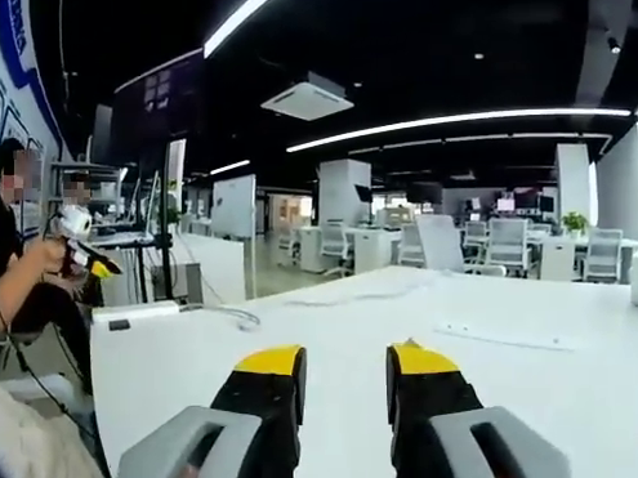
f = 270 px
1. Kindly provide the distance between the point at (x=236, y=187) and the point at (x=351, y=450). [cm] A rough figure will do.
276 cm
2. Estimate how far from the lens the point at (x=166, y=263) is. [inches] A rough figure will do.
42 in
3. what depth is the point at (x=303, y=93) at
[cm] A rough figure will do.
302 cm
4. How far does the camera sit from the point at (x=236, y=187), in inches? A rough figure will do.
107 in
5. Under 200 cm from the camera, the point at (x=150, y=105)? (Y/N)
Y
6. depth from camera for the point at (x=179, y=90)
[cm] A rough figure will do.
82 cm
